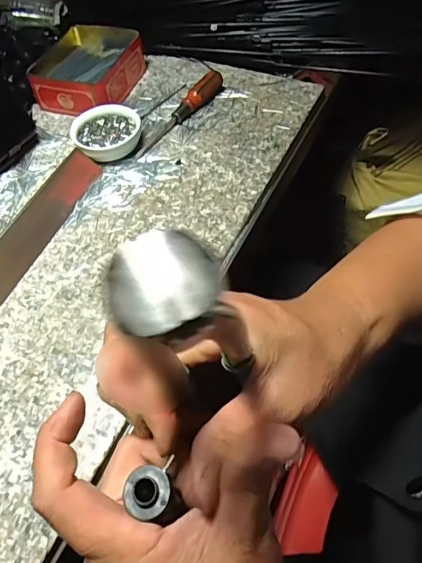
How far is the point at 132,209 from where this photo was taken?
0.418 m

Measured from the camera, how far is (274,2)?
1.802ft

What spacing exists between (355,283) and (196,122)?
304mm

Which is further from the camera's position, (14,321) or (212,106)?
(212,106)

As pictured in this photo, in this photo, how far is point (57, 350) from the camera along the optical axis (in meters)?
0.341

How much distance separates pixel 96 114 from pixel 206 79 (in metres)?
0.132

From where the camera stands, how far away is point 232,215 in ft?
1.337

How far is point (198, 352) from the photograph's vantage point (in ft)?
0.641

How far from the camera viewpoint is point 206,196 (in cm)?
42.2

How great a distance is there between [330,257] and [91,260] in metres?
0.553

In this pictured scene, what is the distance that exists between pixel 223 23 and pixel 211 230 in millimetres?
323

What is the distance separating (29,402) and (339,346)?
0.222 metres

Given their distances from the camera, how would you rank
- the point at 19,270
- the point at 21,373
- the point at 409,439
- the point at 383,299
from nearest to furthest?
the point at 383,299
the point at 409,439
the point at 21,373
the point at 19,270

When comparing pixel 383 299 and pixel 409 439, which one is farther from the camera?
pixel 409 439

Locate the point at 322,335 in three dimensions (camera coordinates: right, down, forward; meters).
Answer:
(0.051, 0.023, 0.214)

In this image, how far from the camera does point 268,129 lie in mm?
470

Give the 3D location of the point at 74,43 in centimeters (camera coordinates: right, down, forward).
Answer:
(-18.3, -31.8, 55.4)

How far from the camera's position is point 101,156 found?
0.441m

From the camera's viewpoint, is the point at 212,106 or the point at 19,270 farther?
the point at 212,106

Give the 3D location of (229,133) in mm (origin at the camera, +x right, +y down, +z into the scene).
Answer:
(20, -162, 473)

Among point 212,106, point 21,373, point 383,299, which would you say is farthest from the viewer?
point 212,106

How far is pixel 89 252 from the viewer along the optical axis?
392 millimetres

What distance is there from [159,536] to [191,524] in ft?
0.046
